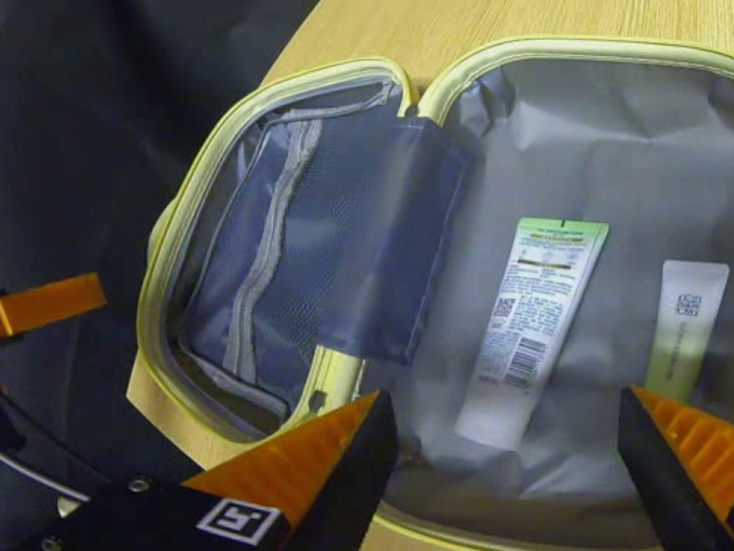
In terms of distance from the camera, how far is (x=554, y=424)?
238 millimetres

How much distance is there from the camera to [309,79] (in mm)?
354

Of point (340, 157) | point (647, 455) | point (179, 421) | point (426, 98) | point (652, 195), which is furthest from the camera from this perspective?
point (179, 421)

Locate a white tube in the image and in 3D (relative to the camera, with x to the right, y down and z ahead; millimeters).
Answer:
(529, 328), at (84, 33, 241)

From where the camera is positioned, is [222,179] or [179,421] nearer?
[222,179]

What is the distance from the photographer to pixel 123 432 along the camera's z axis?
1.079m

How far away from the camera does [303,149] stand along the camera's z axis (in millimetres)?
377

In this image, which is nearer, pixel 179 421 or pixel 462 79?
pixel 462 79

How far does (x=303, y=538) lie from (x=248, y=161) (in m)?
0.359

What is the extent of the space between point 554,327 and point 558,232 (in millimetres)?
68

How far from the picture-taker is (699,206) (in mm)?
221

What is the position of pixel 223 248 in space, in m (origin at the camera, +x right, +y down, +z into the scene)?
(-0.116, -0.020, 0.372)

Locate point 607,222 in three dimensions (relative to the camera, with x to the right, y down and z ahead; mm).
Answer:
(141, -33, 256)

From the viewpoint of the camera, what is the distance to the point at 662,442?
104mm

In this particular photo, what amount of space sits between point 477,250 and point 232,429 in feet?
0.671

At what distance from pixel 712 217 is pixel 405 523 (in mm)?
250

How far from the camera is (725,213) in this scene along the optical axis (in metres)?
0.208

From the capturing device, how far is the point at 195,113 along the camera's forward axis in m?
0.895

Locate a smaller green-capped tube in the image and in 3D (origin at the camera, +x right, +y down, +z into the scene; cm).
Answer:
(684,328), at (15.6, 3.7, 20.3)
